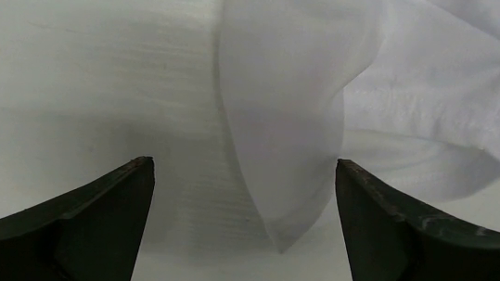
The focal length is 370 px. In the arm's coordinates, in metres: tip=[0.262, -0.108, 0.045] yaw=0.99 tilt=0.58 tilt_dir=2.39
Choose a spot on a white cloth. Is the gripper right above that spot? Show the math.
White cloth: at (409, 13)
Where the gripper would land: (237, 138)
Gap right in the image ≈ 0.080 m
Gap up in the image ≈ 0.060 m
Image right, in the arm's axes = (cos(yaw), sin(yaw)) = (cos(0.99), sin(0.99)) = (0.549, 0.836)
Image up, in the arm's axes = (-sin(yaw), cos(yaw)) = (-0.836, 0.549)
Move = gap right × image right + gap up × image up = 0.080 × (0.549, 0.836) + 0.060 × (-0.836, 0.549) = (-0.006, 0.100) m
New position = tip + move = (0.262, -0.108) + (-0.006, 0.100) = (0.256, -0.008) m
Length of the move = √((-0.006)² + 0.100²) = 0.100 m
Lined up (within 0.02 m)? 0.100 ≥ 0.02, so no
